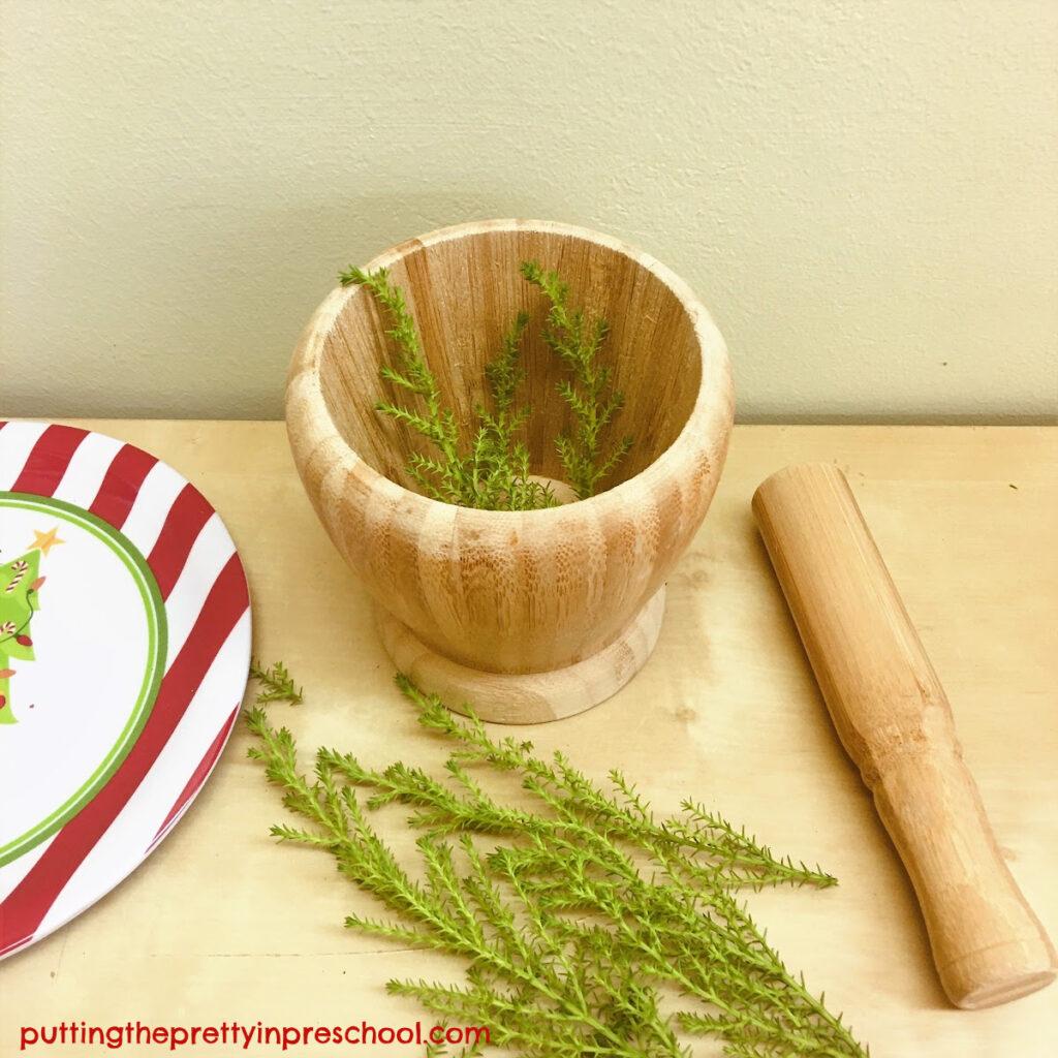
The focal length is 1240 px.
Give me the range from the camera to the green cypress sprig seen at (438, 424).
a. 99.6 cm b. 154.8 cm c. 41.3 cm d. 64.1 cm
c
